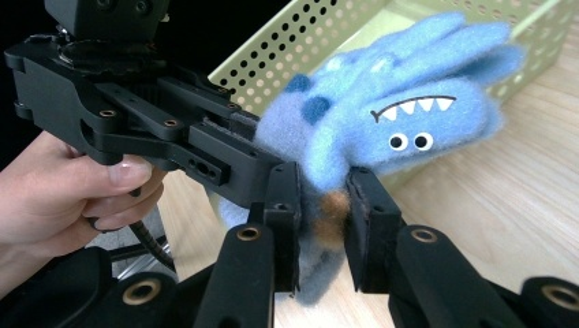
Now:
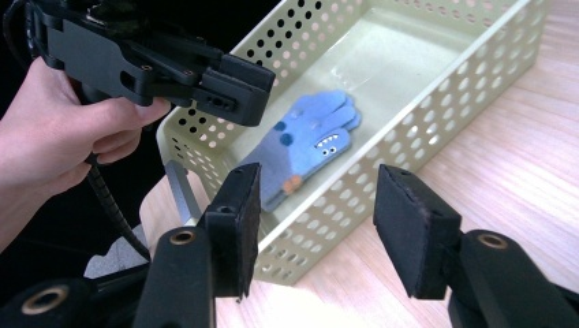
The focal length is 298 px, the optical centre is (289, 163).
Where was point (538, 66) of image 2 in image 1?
[559, 64]
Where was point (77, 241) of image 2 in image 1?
hidden
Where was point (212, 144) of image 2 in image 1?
hidden
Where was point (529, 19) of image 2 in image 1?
[556, 18]
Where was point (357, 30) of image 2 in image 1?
[379, 20]
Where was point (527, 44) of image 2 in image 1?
[552, 42]
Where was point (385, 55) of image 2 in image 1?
hidden
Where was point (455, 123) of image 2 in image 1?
hidden
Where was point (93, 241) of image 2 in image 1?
hidden
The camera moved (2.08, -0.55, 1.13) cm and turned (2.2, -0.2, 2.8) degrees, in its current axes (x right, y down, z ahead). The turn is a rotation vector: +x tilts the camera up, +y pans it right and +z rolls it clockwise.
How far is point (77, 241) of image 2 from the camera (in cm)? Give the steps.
Same point in image 1: hidden, so can't triangulate
Depth by eye ≈ 126.1 cm
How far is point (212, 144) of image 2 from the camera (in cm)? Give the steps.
Same point in image 1: hidden, so can't triangulate
Depth by eye ≈ 35.8 cm
